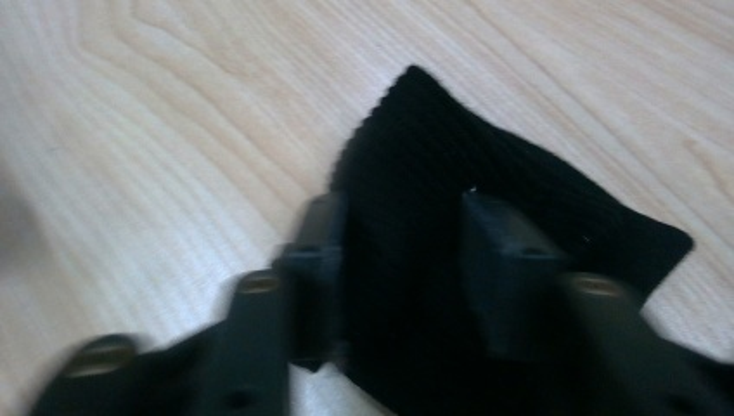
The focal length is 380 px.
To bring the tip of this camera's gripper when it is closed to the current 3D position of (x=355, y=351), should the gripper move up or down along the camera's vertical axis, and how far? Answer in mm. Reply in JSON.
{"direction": "down", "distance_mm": 28}

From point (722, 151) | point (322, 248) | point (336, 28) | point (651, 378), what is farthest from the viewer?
point (336, 28)

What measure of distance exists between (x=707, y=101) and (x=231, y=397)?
0.162m

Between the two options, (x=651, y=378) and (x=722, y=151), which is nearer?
(x=651, y=378)

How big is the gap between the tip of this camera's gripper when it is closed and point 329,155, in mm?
37

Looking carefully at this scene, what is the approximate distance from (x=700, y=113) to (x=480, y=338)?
0.359 ft

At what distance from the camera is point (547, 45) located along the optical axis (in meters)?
0.137

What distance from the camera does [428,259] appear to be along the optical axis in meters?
0.096

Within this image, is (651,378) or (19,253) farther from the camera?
(19,253)

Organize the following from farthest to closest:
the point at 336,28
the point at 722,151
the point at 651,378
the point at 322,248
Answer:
the point at 336,28 > the point at 722,151 > the point at 322,248 > the point at 651,378

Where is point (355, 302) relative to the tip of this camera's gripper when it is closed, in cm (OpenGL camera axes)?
(-1.1, -1.7, 2.1)

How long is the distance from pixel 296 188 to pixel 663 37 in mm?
141

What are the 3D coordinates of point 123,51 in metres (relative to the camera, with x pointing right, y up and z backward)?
(-0.102, 0.066, -0.157)

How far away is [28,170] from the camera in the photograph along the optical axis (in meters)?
0.142

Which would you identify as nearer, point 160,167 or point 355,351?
point 355,351

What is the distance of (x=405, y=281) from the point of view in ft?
0.306

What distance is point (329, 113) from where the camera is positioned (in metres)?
0.137

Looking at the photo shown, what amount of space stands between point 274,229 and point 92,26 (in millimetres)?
130

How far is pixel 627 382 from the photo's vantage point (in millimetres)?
48

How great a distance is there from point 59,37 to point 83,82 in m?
0.031

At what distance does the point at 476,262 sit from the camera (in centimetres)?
8.5

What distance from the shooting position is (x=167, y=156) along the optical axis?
13.7cm

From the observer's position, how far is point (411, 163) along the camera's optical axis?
0.106 m

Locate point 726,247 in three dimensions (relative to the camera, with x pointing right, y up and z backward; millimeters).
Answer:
(104, -11, -108)

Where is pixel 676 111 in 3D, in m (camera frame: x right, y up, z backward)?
(0.103, 0.032, -0.124)

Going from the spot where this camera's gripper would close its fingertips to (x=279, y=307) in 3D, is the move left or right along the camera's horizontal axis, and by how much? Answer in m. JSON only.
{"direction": "left", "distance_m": 0.023}

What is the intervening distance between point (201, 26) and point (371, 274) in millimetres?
132
